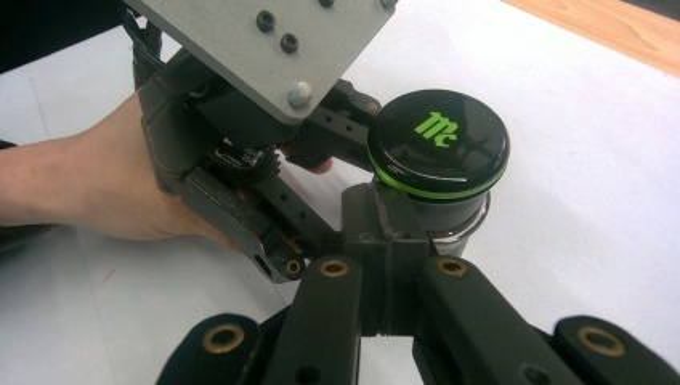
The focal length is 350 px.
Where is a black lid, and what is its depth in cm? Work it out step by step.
Pixel: (438, 135)
Edge pixels: (369, 145), (509, 145)
Apparent size = 509 - 369 = 140 px
True size: about 3.9 cm
Depth = focal length * true size / apparent size = 350 * 3.9 / 140 = 9.8 cm
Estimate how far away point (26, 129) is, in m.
0.290
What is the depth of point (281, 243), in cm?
12.6
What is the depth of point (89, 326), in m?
0.194
